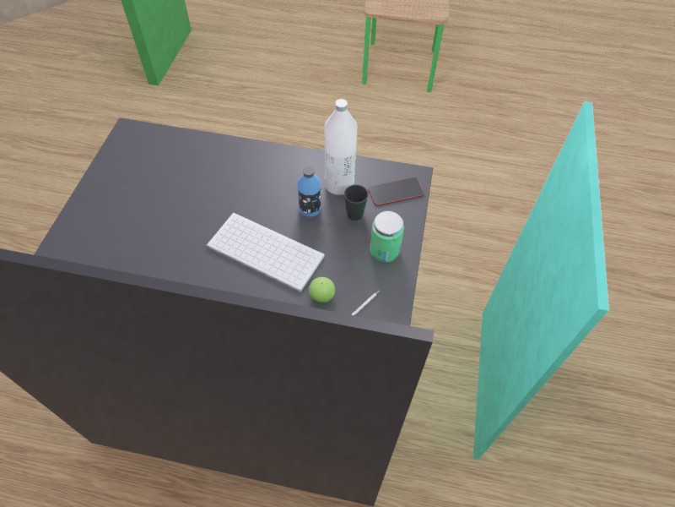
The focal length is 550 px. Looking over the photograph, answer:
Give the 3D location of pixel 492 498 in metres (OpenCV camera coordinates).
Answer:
(0.551, 0.870, 1.966)

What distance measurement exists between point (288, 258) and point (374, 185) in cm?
36.6

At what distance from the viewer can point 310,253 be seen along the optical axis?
1.512m

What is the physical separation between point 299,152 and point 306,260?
1.388 feet

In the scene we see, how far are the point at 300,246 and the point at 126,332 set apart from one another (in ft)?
1.906

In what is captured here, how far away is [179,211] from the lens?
5.280 ft

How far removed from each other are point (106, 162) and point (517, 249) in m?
1.381

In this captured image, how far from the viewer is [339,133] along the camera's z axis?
145.6cm

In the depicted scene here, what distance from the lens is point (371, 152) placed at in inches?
114.74

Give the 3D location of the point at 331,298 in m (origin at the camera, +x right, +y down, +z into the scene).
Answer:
(-0.016, 0.116, 1.421)

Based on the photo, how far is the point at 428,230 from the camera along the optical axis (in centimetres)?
263.1

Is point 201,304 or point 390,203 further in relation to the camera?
point 390,203

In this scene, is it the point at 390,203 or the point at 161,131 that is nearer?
the point at 390,203

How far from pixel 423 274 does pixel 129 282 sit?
69.30 inches

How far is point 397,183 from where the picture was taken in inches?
65.73

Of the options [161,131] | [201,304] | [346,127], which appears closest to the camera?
[201,304]

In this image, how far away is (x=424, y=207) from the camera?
5.347 feet

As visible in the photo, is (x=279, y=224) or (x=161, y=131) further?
(x=161, y=131)

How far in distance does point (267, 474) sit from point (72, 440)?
777 mm

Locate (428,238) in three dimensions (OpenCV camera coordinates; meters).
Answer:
(0.428, -0.070, 2.603)

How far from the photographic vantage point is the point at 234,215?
1.582 meters

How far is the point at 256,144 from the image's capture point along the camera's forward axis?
5.799 ft

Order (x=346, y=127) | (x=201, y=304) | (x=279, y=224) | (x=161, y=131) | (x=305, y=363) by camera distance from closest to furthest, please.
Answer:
(x=201, y=304)
(x=305, y=363)
(x=346, y=127)
(x=279, y=224)
(x=161, y=131)
